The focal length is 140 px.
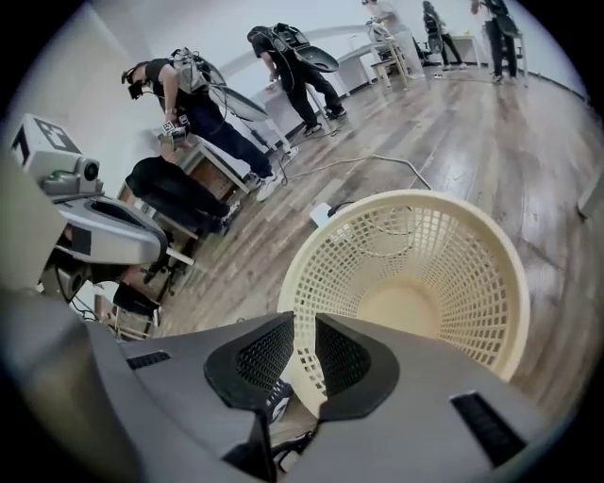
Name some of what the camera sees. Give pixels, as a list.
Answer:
- basket (425, 283)

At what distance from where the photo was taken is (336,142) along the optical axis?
3.143ft

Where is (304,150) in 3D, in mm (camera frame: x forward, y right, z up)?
(1242, 6, 904)

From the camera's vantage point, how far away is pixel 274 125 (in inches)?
54.60

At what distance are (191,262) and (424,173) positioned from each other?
199.0 cm

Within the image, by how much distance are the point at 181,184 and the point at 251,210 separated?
2.016 feet

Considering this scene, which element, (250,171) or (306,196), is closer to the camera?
(306,196)

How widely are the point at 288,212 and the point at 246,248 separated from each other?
352 millimetres

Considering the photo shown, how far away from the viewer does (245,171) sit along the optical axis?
1772 mm

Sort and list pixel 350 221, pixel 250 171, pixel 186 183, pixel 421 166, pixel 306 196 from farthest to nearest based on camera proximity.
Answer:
1. pixel 250 171
2. pixel 186 183
3. pixel 306 196
4. pixel 421 166
5. pixel 350 221

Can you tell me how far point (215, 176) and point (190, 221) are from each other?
1.082 m

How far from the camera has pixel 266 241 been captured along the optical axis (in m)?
0.779

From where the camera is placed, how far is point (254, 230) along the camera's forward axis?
0.931 metres

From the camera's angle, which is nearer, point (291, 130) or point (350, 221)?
point (350, 221)

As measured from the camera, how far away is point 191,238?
1.808m

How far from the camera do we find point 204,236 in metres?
1.692

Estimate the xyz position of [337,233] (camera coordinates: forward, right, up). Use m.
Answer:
(0.216, 0.052, 0.015)

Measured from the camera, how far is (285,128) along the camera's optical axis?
1874 mm
